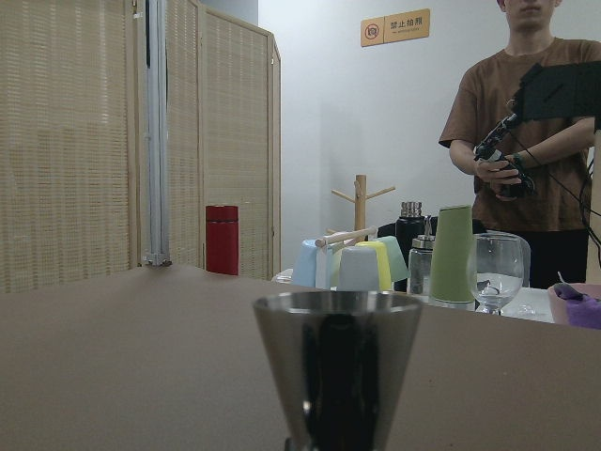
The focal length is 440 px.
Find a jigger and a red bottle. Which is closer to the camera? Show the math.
Jigger: pixel (339, 345), depth ≈ 14.3 cm
Red bottle: pixel (222, 216), depth ≈ 81.4 cm
Comparison: 14.3 < 81.4
Answer: jigger
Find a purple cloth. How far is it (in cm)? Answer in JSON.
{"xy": [583, 309], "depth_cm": 60.4}
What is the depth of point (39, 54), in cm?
111.3
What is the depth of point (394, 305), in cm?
18.7
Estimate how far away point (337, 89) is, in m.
2.688
